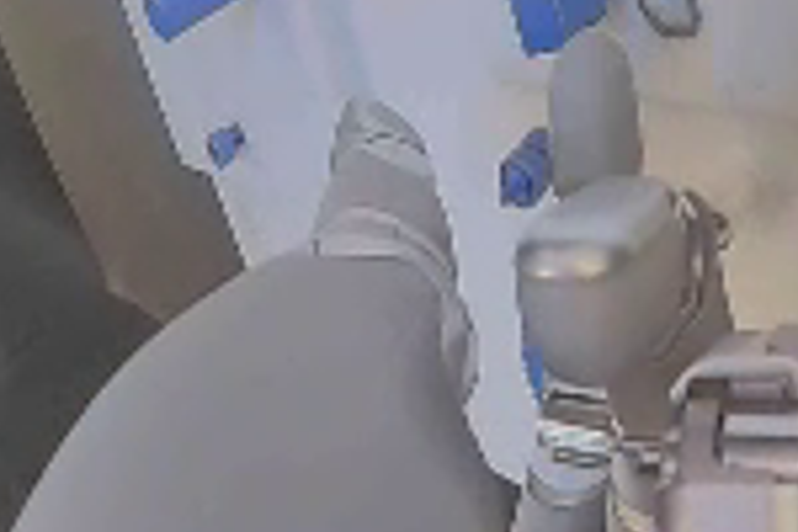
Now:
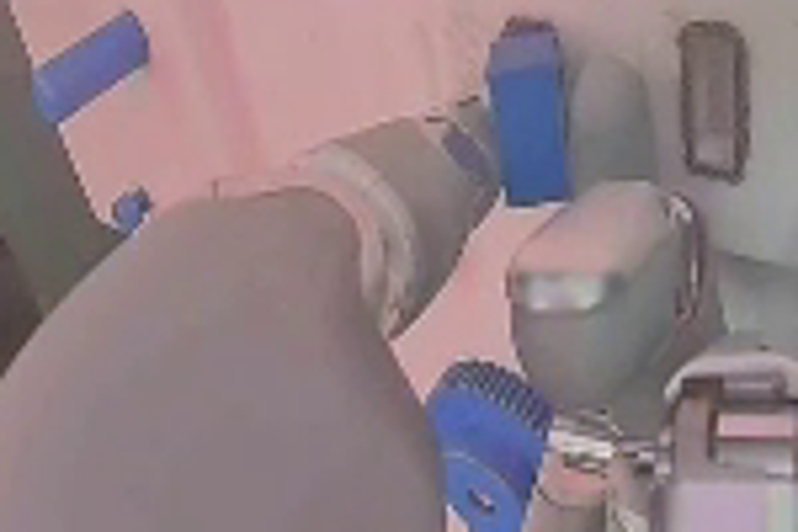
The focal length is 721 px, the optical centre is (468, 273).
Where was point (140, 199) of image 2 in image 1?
[235, 136]
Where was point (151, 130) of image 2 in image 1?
[253, 57]
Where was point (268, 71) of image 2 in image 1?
out of view
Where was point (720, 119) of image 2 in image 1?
out of view
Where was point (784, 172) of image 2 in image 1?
out of view
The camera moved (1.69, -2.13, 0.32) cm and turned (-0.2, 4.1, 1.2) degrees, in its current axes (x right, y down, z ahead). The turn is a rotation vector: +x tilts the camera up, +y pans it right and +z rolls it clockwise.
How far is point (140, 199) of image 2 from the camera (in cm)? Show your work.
In image 1: (235, 136)
Lens distortion: too large to triangulate
Depth ≈ 28.1 cm
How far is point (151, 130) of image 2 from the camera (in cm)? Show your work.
In image 1: (253, 57)
Lens distortion: too large to triangulate
Depth ≈ 25.2 cm
